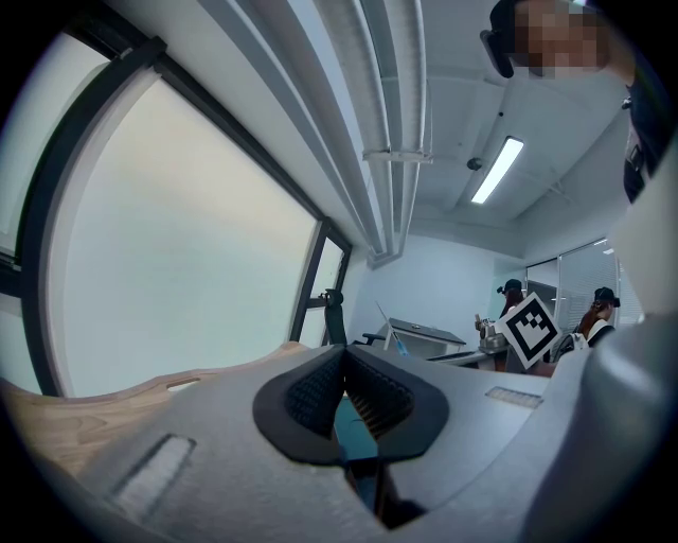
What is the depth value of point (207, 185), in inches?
about 22.8 inches
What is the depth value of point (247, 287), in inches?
about 37.6 inches
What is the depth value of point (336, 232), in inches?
about 72.9 inches
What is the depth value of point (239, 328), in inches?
about 36.9 inches
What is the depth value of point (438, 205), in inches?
about 121.3 inches
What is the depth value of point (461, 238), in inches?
about 110.6 inches
